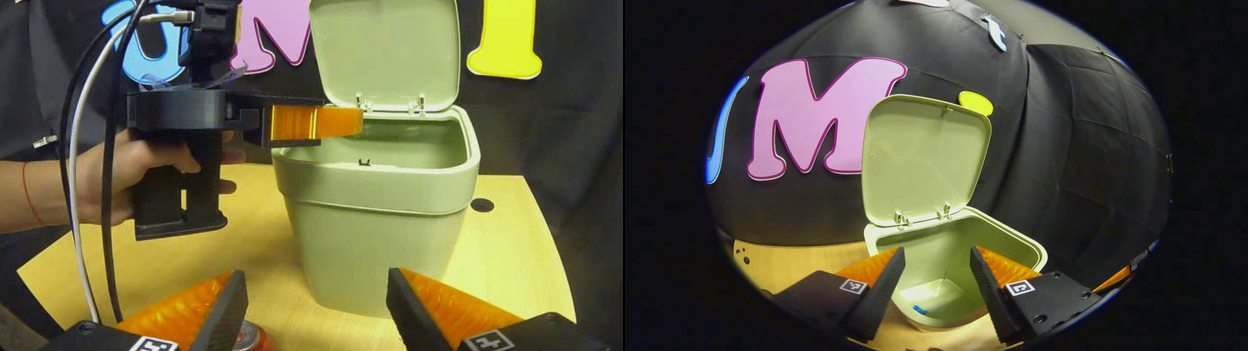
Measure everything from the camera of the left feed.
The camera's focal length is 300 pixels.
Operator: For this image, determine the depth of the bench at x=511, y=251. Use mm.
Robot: Around 428 mm
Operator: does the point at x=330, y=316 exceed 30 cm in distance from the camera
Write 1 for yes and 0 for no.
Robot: 1
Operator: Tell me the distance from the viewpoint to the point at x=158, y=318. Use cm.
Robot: Around 9.2 cm
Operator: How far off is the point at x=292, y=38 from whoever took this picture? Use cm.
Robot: Around 52.8 cm
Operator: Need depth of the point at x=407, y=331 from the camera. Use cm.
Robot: Around 10.8 cm
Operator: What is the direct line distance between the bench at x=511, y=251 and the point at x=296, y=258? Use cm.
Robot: Around 38.8 cm
